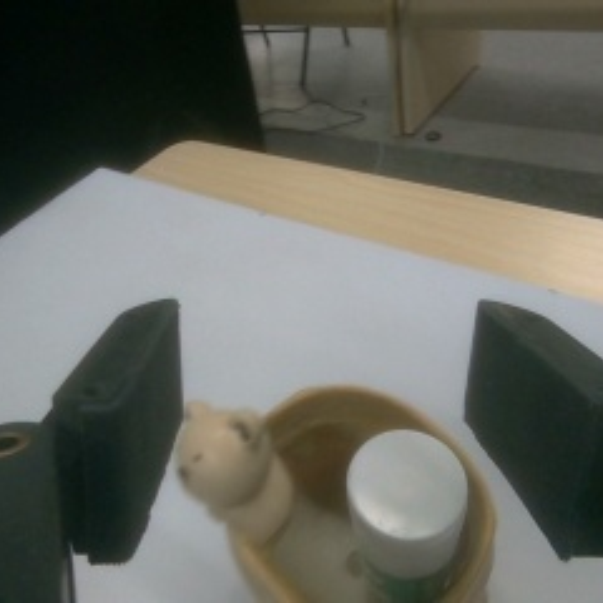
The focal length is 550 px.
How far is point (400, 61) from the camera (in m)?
1.566
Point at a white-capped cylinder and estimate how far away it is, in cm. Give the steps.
Location: (408, 483)
Edge pixels: (353, 515), (463, 515)
Apparent size = 463 - 353 = 110 px
Actual size ≈ 2.3 cm
Distance = focal length × actual size / apparent size = 550 × 2.3 / 110 = 11.5 cm
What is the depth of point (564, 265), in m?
0.329
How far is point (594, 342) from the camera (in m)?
0.262
